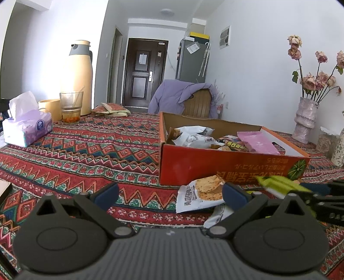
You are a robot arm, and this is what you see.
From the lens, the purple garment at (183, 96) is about 4.1 feet away.
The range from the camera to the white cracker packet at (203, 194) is 0.7 feet.
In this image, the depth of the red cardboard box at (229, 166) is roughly 0.8 feet.
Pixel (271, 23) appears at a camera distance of 3.2 feet.
